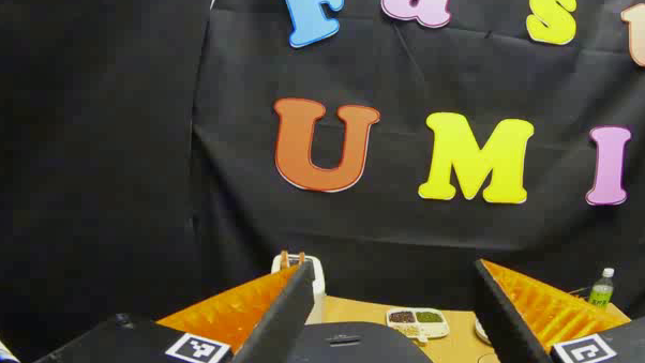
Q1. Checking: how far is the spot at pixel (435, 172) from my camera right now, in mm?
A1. 935

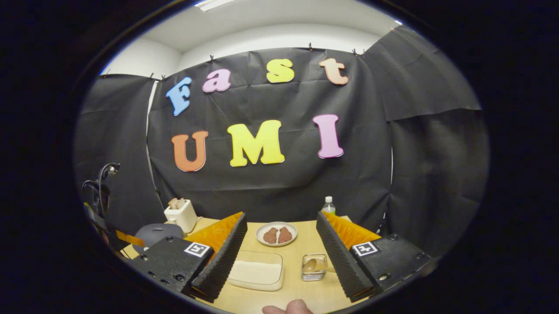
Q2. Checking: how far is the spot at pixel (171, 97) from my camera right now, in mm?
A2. 765

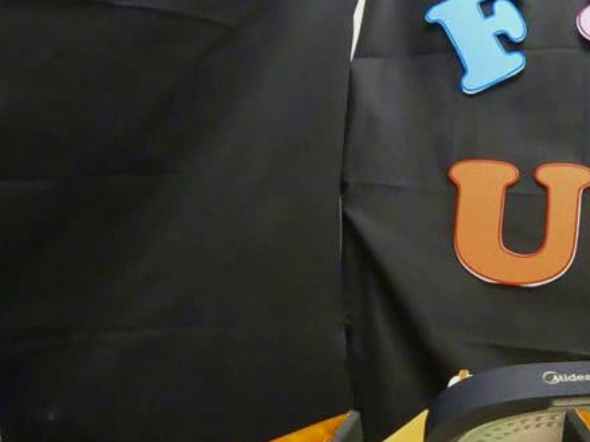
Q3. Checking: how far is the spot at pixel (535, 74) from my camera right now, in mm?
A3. 776

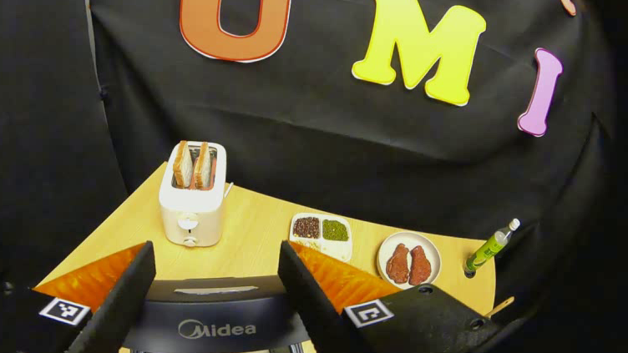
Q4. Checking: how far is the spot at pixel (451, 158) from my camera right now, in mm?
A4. 704

